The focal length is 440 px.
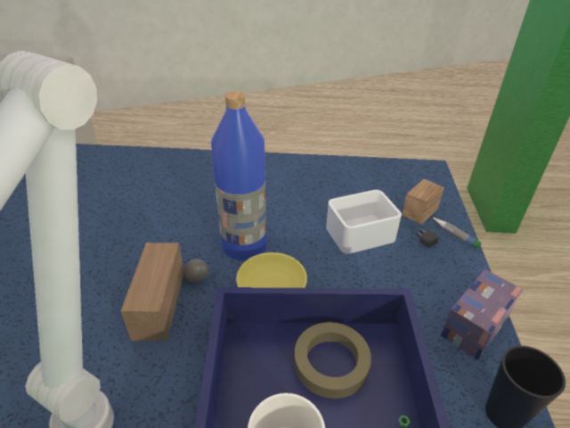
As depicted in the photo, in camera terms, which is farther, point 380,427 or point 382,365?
point 382,365

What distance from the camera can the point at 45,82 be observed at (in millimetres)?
350

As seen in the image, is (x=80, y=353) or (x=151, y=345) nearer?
(x=80, y=353)

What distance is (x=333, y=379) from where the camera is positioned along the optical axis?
0.62 m

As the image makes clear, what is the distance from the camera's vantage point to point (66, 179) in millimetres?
407

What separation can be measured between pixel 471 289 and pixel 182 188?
643mm

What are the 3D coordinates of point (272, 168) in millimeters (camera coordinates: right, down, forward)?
(-32, -113, 1082)

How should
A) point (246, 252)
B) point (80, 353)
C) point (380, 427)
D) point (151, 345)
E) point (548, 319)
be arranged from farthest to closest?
point (548, 319) > point (246, 252) > point (151, 345) > point (380, 427) > point (80, 353)

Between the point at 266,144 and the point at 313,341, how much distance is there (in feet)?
7.41

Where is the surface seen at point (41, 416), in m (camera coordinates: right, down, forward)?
(-0.331, 0.275, 0.597)

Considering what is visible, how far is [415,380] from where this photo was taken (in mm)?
612

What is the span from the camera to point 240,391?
62.5 cm

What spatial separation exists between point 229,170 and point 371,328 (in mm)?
344

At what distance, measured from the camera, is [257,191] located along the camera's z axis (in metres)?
0.75

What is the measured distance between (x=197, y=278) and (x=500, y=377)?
18.98 inches

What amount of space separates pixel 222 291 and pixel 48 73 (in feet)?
1.34

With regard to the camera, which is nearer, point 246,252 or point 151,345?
point 151,345

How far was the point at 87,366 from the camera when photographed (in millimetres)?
656

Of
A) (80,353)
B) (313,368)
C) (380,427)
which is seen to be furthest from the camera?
(313,368)

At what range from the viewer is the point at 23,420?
59.2cm

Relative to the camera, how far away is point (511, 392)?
1.758ft

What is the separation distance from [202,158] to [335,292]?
58.3 cm

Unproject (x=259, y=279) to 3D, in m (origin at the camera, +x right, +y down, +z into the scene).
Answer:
(-0.046, 0.118, 0.790)
